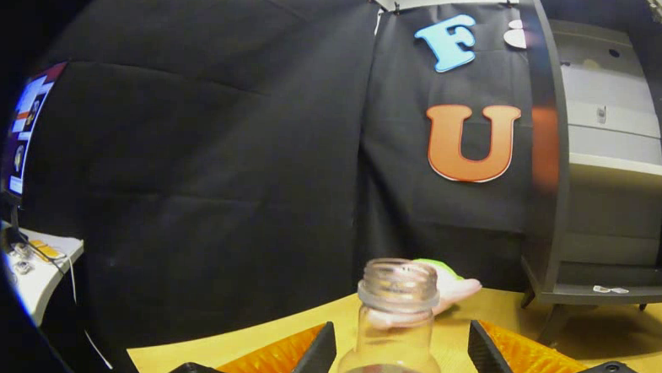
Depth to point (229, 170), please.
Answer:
0.701 metres
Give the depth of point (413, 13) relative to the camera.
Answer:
0.980 metres
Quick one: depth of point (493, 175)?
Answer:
0.671 metres
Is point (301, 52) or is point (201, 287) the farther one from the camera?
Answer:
Point (301, 52)
